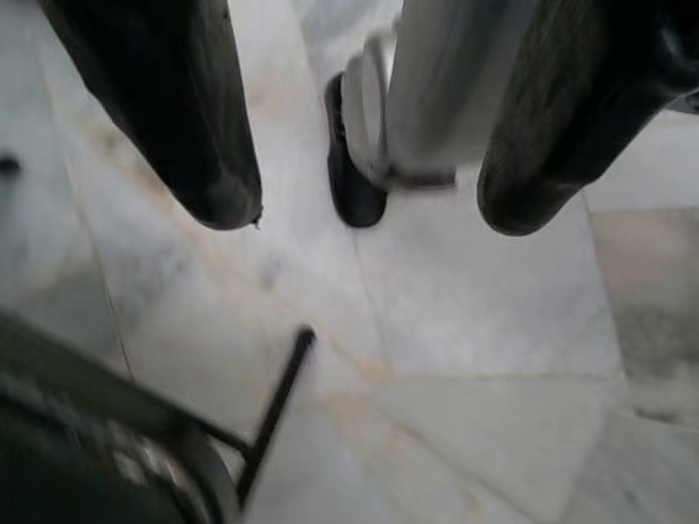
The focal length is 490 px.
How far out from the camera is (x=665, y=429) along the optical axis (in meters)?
0.683

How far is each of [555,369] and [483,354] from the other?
104 millimetres

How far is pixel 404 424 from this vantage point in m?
0.652

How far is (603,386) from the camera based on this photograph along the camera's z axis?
2.204 feet

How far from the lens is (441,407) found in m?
0.655

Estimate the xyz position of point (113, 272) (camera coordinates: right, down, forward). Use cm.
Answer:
(-29.8, 1.2, 63.1)

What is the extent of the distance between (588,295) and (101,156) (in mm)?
660

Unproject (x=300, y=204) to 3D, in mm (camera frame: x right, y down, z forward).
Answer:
(-62, -74, 634)

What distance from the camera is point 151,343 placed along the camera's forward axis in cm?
62.8

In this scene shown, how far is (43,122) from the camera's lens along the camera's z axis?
0.619 meters

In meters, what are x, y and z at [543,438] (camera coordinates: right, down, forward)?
(0.262, 0.238, 0.667)

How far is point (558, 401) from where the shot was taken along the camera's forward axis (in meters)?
0.667

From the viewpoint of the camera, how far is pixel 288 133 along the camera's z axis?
62.6 centimetres

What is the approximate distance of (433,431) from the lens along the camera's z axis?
65.6 centimetres

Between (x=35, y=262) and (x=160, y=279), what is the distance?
0.156 metres

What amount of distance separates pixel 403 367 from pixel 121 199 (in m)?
0.416

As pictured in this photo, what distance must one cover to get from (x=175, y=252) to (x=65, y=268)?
0.139 metres

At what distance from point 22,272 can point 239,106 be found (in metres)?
0.662
